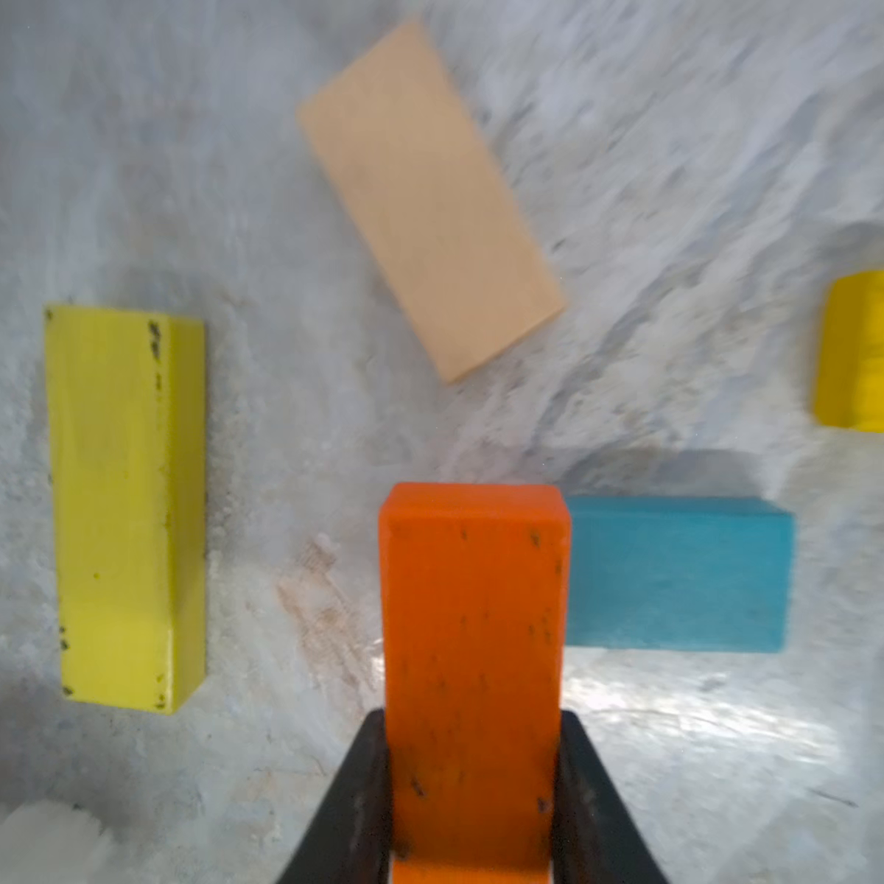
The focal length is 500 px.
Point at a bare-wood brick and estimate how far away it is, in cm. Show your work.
Location: (430, 200)
Opposite edges: (363, 239), (497, 164)
Apparent span = √((497 - 363)² + (239 - 164)²) = 154 px
Real span ≈ 3.0 cm
Depth = focal length · real span / apparent span = 500 · 3.0 / 154 = 9.7 cm
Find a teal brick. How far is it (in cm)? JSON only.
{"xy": [675, 574], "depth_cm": 10.6}
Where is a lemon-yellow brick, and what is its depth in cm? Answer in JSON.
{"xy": [125, 505], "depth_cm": 11.2}
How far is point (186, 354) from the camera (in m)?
0.112
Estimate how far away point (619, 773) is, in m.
0.130
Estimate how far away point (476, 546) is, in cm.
7.5
